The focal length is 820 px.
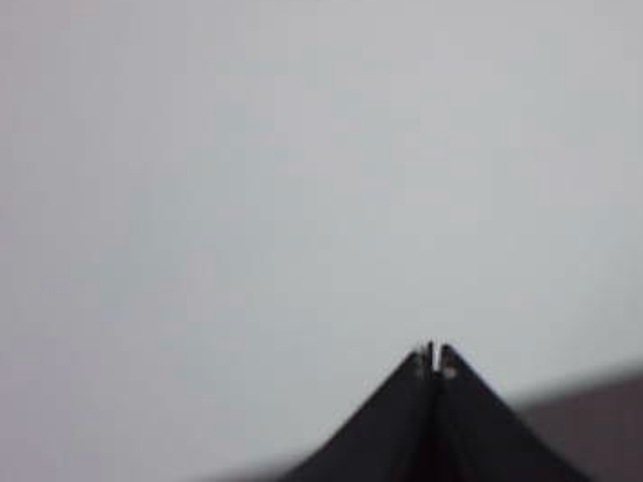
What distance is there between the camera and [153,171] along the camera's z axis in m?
0.78

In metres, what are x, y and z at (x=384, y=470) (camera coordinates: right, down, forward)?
(0.007, 0.025, 0.091)

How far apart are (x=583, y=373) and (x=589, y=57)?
328 mm

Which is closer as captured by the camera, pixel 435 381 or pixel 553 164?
pixel 435 381

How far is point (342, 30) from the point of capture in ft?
2.44

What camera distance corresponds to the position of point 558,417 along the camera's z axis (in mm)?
797

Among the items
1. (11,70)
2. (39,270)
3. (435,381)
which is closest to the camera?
(435,381)

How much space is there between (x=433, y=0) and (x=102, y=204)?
354 mm

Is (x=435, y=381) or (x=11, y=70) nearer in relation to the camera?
(x=435, y=381)

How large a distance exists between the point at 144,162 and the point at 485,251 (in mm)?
334

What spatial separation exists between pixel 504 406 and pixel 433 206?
0.69m

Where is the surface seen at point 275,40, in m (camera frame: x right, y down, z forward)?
(-0.041, -0.180, 0.748)

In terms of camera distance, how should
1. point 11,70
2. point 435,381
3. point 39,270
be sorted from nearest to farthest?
point 435,381 < point 11,70 < point 39,270

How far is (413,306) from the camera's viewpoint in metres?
0.82

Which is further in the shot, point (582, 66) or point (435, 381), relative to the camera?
point (582, 66)

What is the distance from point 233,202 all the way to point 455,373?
2.233ft

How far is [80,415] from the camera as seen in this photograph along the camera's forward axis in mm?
848

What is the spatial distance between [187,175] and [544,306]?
37.4cm

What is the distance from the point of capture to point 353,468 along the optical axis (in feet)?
0.30

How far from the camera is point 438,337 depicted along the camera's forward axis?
0.83 m

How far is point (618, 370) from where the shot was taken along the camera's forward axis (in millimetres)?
842

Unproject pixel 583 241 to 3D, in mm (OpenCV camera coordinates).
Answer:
(264, 1, 808)

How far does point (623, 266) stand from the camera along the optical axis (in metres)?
0.82
